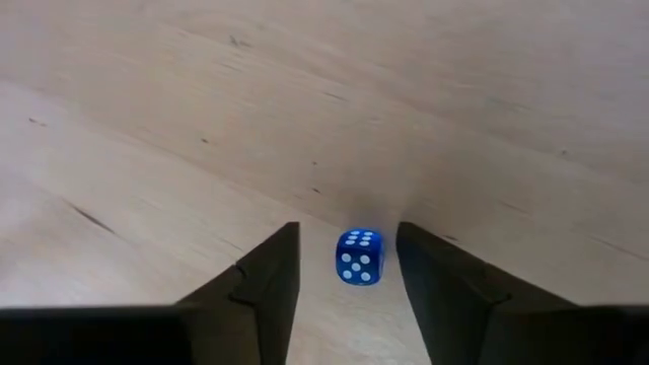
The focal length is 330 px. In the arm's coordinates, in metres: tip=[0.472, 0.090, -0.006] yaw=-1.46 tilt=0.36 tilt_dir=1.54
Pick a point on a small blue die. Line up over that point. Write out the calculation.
Small blue die: at (359, 248)
Spot straight below the gripper: (355, 236)
Offset right in the image ≈ 0.004 m
Offset up in the image ≈ 0.003 m
Image right, in the arm's axes = (cos(yaw), sin(yaw)) = (cos(-1.46), sin(-1.46)) = (0.111, -0.994)
Image up, in the arm's axes = (-sin(yaw), cos(yaw)) = (0.994, 0.111)
Move = offset right · image right + offset up · image up = 0.004 · (0.111, -0.994) + 0.003 · (0.994, 0.111) = (0.003, -0.004) m
Target = tip + move = (0.472, 0.090) + (0.003, -0.004) = (0.475, 0.086) m
Length of the move = √(0.003² + (-0.004)²) = 0.005 m
Lined up to begin with (within 0.02 m)? 0.005 < 0.02, so yes
